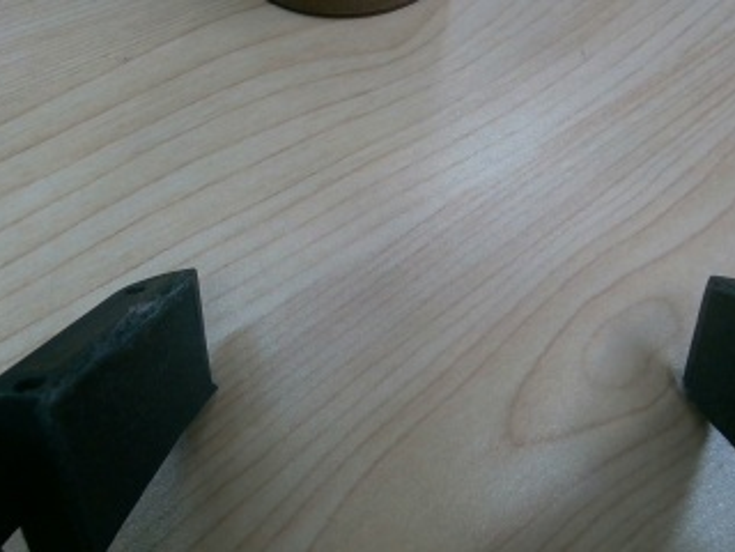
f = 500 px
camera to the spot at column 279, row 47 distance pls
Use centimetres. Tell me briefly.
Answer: Roughly 13.4 centimeters.
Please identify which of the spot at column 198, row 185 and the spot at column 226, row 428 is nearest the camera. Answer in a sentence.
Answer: The spot at column 226, row 428 sits closer.
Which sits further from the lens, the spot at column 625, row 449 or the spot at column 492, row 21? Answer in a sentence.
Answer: The more distant is the spot at column 492, row 21.
